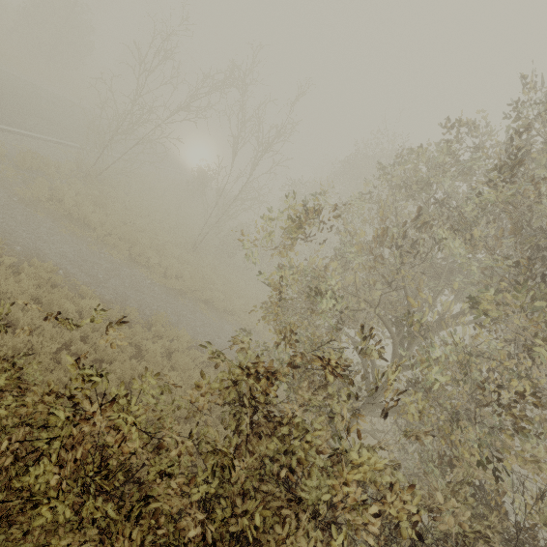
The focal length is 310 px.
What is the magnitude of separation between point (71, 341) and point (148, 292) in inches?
181

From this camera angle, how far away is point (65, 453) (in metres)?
3.11

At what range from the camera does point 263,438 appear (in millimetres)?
3728

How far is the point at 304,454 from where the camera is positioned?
12.1ft

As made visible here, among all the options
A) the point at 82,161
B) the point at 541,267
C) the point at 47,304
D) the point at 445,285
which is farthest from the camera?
the point at 82,161

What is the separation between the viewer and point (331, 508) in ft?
14.6

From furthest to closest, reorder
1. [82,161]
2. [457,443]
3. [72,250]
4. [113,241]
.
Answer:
1. [82,161]
2. [113,241]
3. [72,250]
4. [457,443]

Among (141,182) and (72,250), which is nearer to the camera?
(72,250)

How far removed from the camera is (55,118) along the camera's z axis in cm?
1959

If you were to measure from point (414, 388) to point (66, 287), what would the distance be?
10625 mm

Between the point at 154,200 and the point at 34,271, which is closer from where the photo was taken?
the point at 34,271

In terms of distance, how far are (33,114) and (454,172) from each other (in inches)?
850

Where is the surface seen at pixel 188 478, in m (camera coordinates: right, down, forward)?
(-1.16, 2.80, 4.15)

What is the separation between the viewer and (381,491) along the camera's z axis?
3951 millimetres

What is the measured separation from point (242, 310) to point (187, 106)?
11588 millimetres

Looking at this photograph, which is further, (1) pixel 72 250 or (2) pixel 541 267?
(1) pixel 72 250

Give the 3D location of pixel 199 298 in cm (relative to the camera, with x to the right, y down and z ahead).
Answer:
(-383, 129, 1594)

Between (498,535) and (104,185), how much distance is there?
20.6 metres

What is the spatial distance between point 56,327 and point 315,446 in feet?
27.1

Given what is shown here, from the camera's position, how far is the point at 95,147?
15.5 metres
